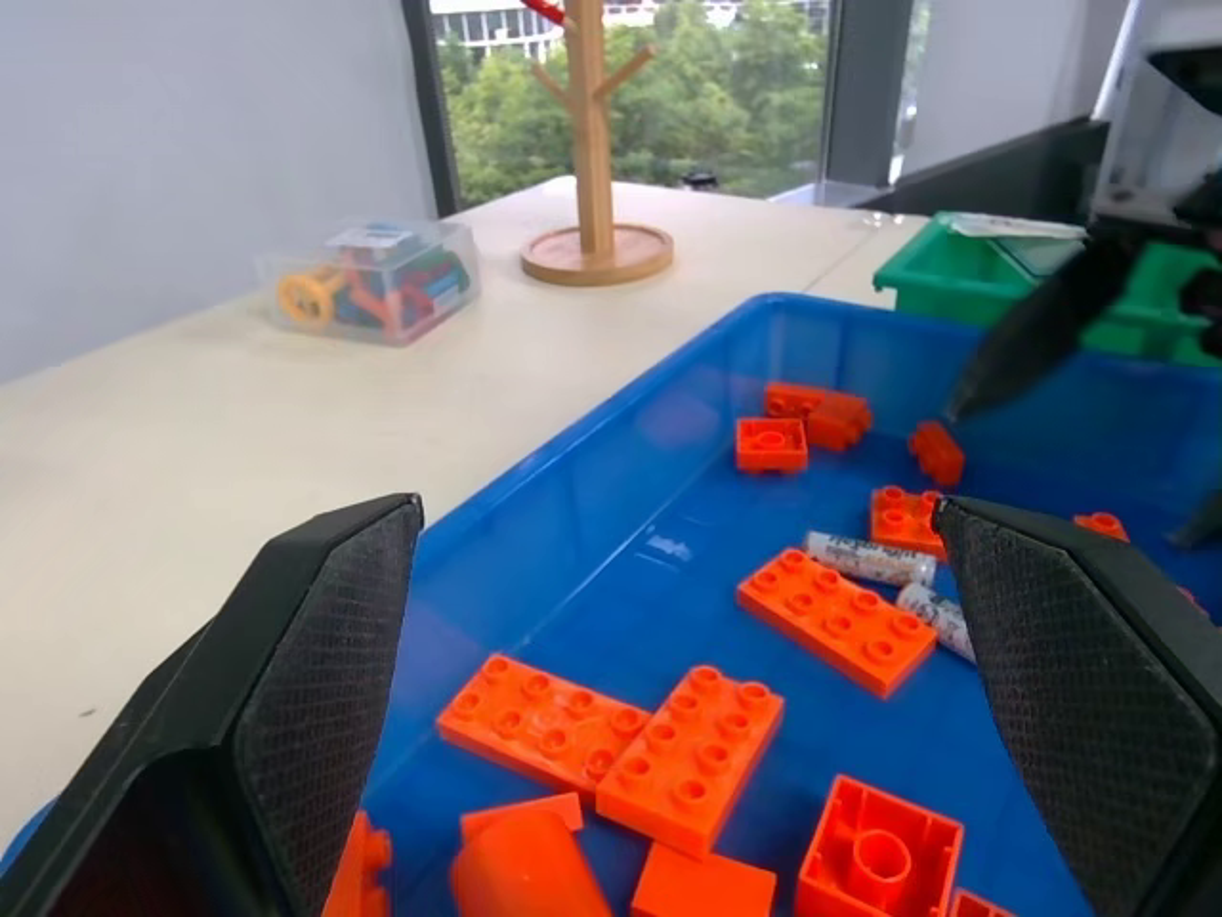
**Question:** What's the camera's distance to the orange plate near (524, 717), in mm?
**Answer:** It's 220 mm away.

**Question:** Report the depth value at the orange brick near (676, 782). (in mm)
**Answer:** Depth: 190 mm.

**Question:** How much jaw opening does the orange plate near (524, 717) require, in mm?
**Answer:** It's about 30 mm across.

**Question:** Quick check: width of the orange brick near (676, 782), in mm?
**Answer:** 29 mm or so.

